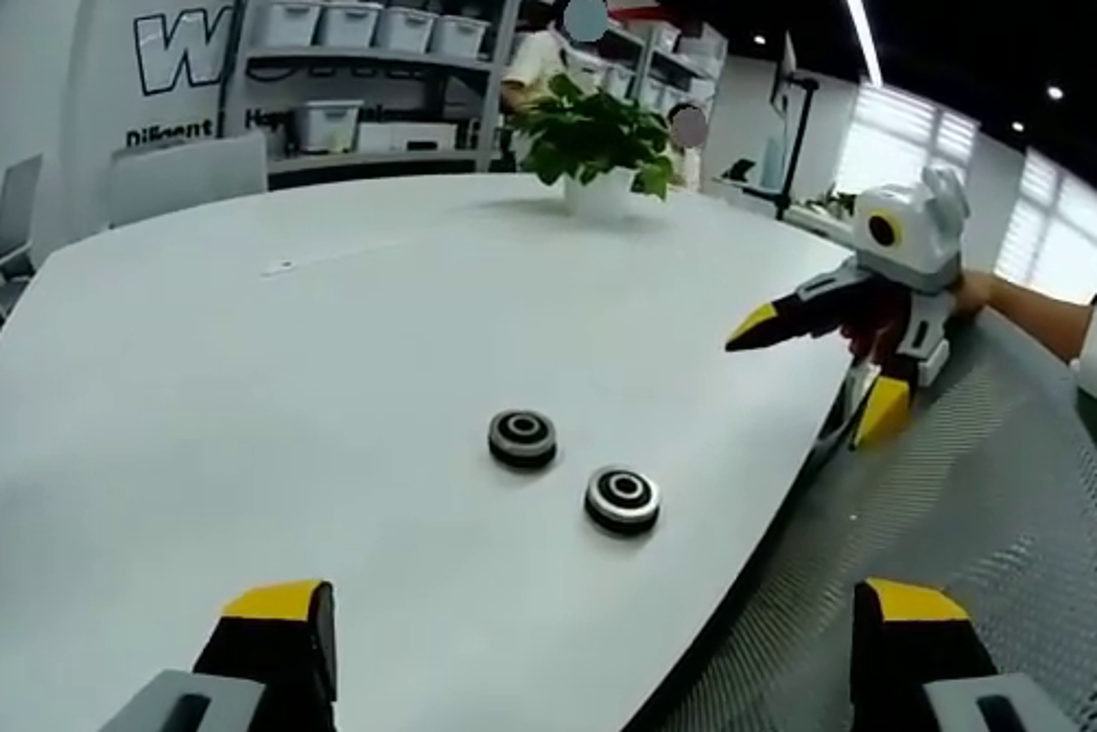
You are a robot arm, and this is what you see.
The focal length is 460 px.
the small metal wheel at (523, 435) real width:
0.041 m.
